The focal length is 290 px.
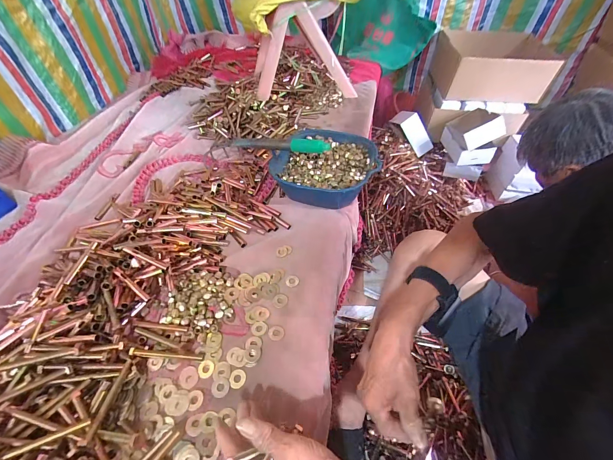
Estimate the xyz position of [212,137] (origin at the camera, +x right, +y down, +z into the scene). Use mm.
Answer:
(-284, -281, 872)

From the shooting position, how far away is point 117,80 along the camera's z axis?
107.5cm

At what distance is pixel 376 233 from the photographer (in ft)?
3.59

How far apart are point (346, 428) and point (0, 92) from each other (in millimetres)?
1195

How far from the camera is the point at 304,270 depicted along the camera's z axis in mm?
533

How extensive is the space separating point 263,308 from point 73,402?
26.6 centimetres

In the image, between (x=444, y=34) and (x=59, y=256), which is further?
(x=444, y=34)

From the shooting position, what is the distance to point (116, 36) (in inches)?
40.76

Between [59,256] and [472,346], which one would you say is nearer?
[472,346]

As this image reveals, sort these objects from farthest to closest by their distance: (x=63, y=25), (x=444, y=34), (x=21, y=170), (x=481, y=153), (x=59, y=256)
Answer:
(x=444, y=34) > (x=481, y=153) > (x=63, y=25) > (x=21, y=170) > (x=59, y=256)

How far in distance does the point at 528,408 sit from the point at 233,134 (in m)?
0.85

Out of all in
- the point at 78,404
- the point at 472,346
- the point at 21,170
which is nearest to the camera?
the point at 78,404

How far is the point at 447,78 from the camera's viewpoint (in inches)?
55.44

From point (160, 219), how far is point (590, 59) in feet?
5.79

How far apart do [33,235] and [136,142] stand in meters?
0.37

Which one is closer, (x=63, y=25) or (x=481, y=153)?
(x=63, y=25)

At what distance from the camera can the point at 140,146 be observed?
0.85 m

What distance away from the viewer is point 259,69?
1.04m

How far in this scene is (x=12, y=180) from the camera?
738 millimetres

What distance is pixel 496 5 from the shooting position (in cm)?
118.8

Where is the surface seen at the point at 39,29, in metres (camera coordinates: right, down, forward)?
(-0.749, -0.562, 0.806)

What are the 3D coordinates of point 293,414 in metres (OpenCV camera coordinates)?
(-0.017, 0.242, 0.377)

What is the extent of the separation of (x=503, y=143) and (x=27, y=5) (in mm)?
1678
